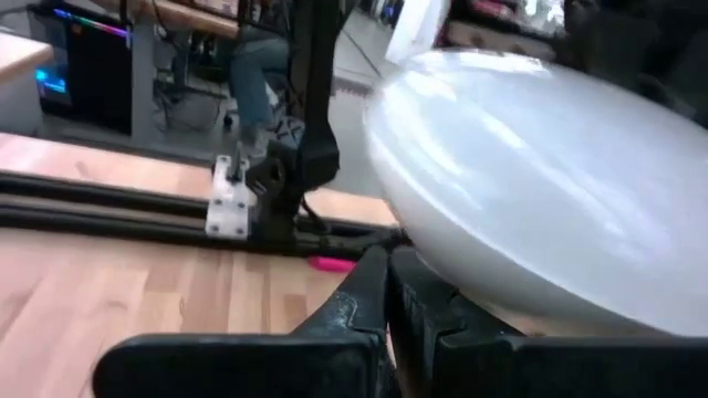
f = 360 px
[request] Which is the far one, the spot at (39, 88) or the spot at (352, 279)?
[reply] The spot at (39, 88)
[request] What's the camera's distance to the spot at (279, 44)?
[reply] Approximately 2.01 metres
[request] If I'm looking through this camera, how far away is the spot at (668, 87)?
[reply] Approximately 0.14 metres
